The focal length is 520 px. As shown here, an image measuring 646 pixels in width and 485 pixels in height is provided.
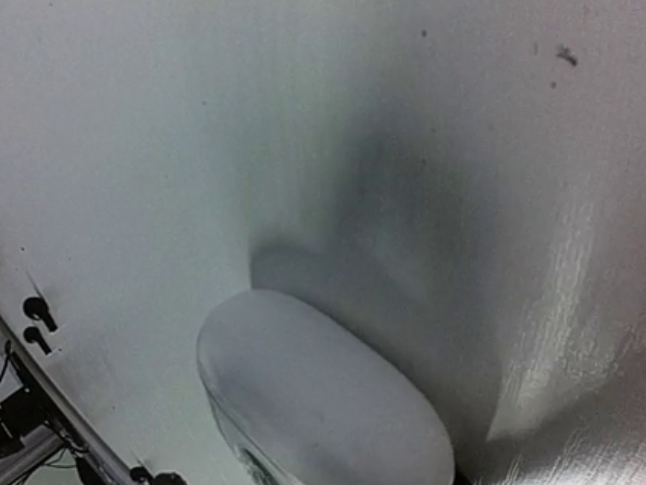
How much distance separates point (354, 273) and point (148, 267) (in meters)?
0.081

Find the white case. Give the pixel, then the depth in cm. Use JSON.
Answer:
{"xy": [325, 424], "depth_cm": 7.5}

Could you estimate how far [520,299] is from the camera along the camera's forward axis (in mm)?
64

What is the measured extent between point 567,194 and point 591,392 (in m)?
0.029

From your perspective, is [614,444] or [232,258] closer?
[614,444]

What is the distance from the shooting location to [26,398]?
2.122 feet

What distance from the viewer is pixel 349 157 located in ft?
0.236

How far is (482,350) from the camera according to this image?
0.241 feet

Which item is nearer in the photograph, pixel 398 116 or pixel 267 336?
pixel 398 116

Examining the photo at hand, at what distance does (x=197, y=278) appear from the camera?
124 mm

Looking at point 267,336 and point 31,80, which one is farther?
point 31,80

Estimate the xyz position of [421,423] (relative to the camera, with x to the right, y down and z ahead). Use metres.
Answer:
(0.015, 0.028, 0.077)

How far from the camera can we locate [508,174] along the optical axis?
5.7 cm

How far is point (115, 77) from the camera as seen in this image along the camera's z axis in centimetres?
10.4

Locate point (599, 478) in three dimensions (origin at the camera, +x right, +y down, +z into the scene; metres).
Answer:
(0.044, 0.037, 0.069)

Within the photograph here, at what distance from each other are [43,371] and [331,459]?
0.688 metres

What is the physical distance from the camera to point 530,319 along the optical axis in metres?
0.065
